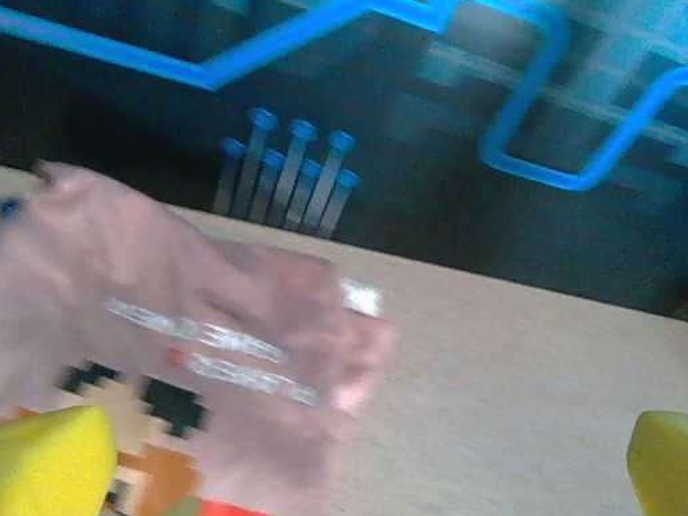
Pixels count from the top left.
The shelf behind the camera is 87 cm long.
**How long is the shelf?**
The shelf is 87 cm long.

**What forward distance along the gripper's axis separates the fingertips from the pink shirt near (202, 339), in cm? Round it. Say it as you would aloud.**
Twenty-one centimetres.

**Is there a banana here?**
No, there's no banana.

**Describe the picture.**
A crumpled pink cloth with white lettering and a pixel-art design lies on a light wooden surface, in front of a dark backdrop with bright blue lines, with yellow gripper tips at the lower edges.

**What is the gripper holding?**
The gripper doesn't appear to be holding anything; its yellow fingertips are wide apart.

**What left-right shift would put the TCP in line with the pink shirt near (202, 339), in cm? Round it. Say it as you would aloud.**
Eleven centimetres to the left.

